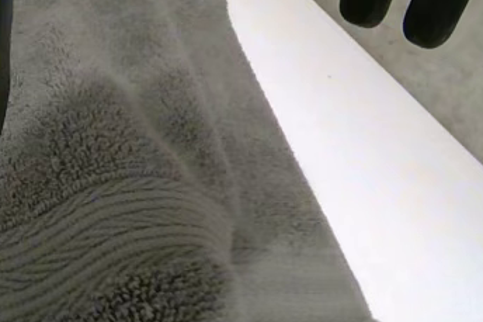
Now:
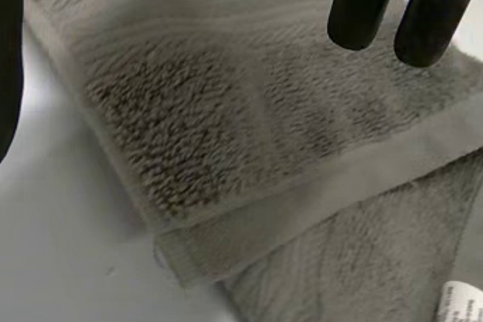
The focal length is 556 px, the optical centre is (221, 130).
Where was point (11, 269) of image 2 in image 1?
out of view
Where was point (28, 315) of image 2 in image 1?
out of view
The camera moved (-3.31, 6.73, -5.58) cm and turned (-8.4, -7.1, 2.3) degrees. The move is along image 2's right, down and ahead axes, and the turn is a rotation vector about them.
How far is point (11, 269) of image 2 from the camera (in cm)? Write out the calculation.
In image 1: out of view, so can't triangulate
Depth by eye ~ 18.0 cm
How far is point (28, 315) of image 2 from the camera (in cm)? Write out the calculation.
In image 1: out of view, so can't triangulate
Depth by eye ~ 17.5 cm
